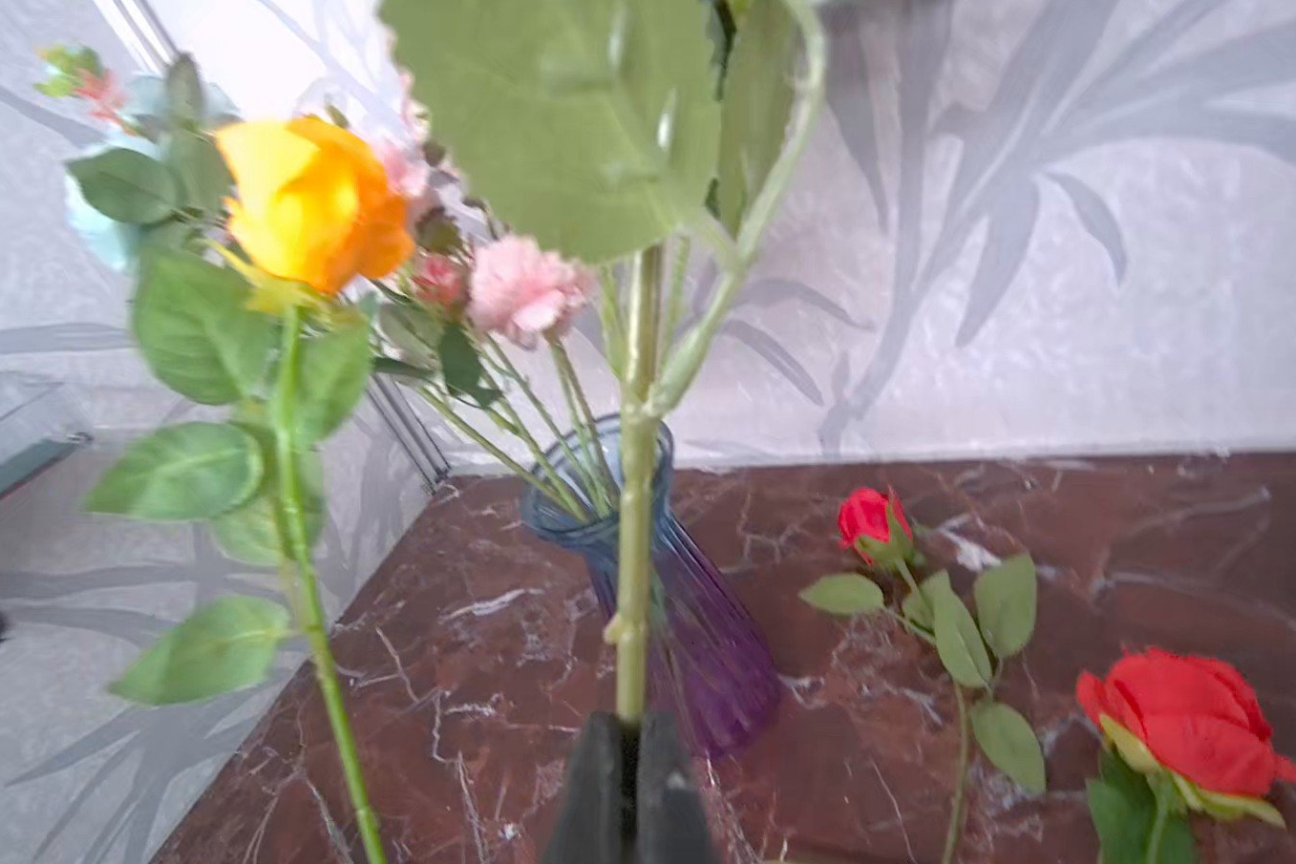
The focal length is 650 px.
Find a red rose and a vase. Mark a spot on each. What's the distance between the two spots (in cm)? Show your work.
Red rose: at (1181, 703), depth ~ 32.0 cm
Vase: at (716, 683), depth ~ 42.3 cm
Gap across the image ~ 21.9 cm
Depth gap = 42.3 - 32.0 = 10.3 cm
Straight-line distance = sqrt(gap across the image**2 + depth gap**2) = sqrt(21.9**2 + 10.3**2) = 24.2 cm
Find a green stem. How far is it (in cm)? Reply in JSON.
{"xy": [290, 512], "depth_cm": 23.5}
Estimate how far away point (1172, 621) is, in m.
0.401
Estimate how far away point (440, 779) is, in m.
0.532
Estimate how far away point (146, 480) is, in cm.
22.6
